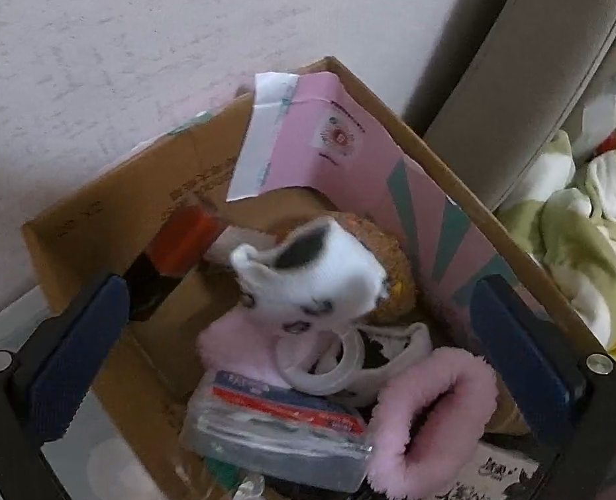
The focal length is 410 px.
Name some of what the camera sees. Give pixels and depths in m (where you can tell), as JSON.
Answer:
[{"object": "cardboard box", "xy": [89, 219], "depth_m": 0.166}, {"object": "white sock", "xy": [307, 269]}]

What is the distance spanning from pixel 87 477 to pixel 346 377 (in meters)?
0.14

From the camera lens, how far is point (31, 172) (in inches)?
5.62

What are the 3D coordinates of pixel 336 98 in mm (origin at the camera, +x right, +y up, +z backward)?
(14, 71, -184)

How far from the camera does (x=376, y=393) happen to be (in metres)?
0.18

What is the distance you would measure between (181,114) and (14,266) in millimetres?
122

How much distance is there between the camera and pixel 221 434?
139mm

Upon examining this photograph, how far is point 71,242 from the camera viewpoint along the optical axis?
16.7 centimetres

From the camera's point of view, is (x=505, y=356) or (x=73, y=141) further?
(x=73, y=141)

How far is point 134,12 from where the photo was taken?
121 mm

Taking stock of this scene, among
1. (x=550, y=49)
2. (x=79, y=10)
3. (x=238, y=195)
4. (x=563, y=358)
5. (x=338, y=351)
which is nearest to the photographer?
(x=563, y=358)

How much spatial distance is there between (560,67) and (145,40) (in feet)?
1.06

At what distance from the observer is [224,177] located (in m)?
0.21

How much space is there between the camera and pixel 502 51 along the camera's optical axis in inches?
12.06

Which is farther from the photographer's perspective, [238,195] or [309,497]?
[238,195]

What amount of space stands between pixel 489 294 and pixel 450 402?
3.58 inches

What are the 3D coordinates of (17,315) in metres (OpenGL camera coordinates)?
(-0.153, -0.043, -0.177)

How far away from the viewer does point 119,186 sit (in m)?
0.17
